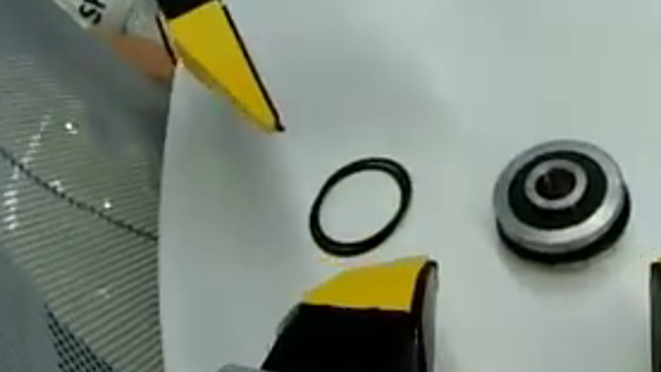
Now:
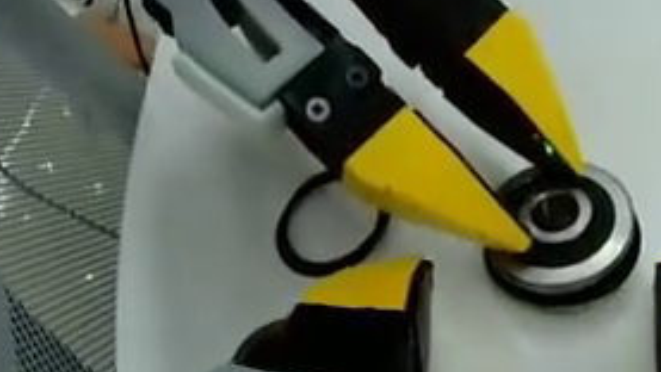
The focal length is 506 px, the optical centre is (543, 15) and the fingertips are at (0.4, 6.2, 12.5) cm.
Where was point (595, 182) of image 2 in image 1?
[589, 157]
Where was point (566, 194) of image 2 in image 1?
[565, 168]
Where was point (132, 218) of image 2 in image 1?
[168, 219]
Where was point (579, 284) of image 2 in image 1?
[577, 243]
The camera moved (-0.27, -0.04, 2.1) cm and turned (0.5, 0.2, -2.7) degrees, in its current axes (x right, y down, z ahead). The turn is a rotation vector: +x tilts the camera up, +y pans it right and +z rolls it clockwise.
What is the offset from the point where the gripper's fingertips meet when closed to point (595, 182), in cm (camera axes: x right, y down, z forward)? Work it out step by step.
Match in image 1: (589, 157)
Lens distortion: too large to triangulate
Depth ~ 13.4 cm
Right of the camera ~ 1.4 cm
Down from the camera ~ 4.6 cm
Offset = (right, down, depth) - fingertips = (1.4, 4.6, 13.4) - (0.4, 6.2, 12.5) = (1.0, -1.6, 0.9) cm
Between the fingers? maybe
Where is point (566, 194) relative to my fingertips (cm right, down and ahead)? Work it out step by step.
Match in image 1: (565, 168)
Lens distortion: too large to triangulate
Depth ~ 13.2 cm
Right of the camera ~ 0.6 cm
Down from the camera ~ 4.9 cm
Offset = (right, down, depth) - fingertips = (0.6, 4.9, 13.2) - (0.4, 6.2, 12.5) = (0.2, -1.3, 0.7) cm
Between the fingers? maybe
